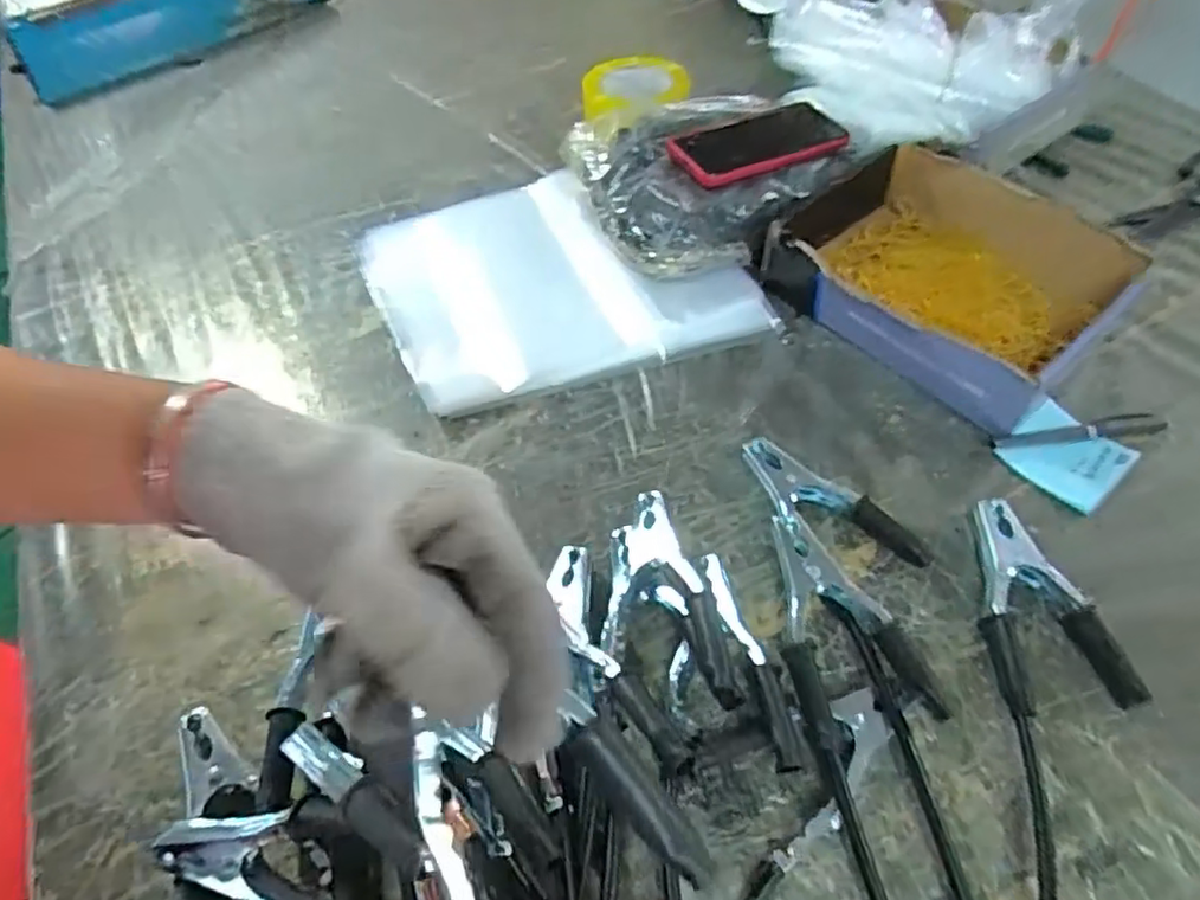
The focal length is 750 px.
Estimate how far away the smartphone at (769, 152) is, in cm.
70.5
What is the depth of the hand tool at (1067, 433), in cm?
57.4
